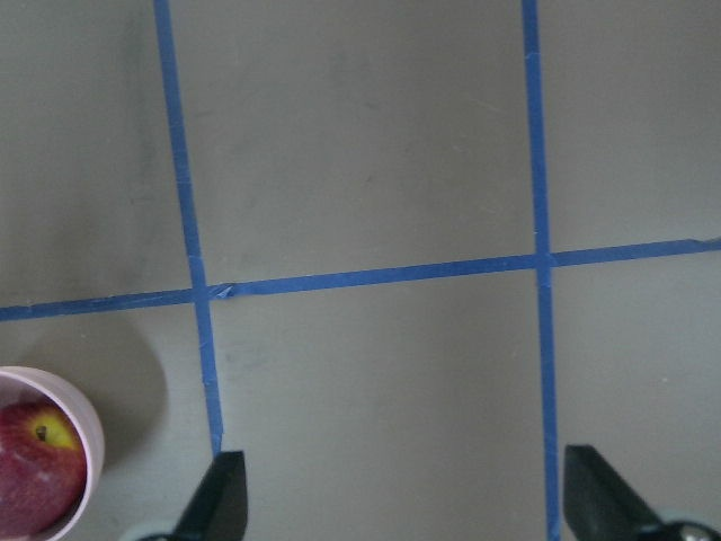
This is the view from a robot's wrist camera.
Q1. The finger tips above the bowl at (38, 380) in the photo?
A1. no

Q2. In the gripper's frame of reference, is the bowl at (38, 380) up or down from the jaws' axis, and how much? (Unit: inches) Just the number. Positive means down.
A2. 0.9

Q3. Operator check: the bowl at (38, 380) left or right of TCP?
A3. left

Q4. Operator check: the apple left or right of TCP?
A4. left

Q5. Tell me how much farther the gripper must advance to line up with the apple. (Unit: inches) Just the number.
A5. 5.4

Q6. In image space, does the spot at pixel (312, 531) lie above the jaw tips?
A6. no

